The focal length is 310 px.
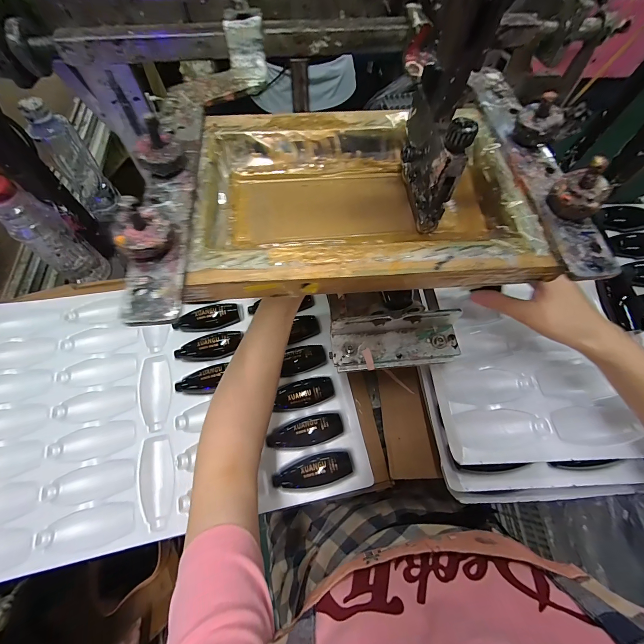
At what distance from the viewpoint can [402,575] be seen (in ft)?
0.774

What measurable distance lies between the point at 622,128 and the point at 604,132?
0.023 metres

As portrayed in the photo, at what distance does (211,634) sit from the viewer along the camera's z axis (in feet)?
0.599

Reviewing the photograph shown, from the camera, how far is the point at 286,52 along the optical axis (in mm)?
277

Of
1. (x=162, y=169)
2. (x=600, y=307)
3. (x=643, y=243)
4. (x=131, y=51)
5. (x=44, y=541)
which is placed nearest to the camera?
(x=162, y=169)

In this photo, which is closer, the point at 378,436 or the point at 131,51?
the point at 131,51

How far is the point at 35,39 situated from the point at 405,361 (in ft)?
1.459

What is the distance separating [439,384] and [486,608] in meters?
0.211

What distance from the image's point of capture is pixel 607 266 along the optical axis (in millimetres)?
189

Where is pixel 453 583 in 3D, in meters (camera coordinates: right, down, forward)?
(0.097, 0.192, 0.229)

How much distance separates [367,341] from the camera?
1.131ft

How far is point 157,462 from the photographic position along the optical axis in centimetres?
41.8

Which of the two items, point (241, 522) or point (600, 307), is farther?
point (600, 307)

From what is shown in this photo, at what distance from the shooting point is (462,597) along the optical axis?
8.59 inches

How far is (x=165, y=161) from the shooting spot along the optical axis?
20.6cm

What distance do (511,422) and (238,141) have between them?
41.8 centimetres

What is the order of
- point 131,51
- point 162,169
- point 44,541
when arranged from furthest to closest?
point 44,541 > point 131,51 > point 162,169

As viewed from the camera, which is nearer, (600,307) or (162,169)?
(162,169)

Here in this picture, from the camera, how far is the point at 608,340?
276mm

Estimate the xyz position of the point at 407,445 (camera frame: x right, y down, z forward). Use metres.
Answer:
(0.121, 0.173, 0.435)

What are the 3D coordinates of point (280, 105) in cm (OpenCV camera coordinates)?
(-14.4, -76.3, 107.9)

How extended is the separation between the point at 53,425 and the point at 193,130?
44.3cm

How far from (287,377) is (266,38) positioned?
37.9 centimetres
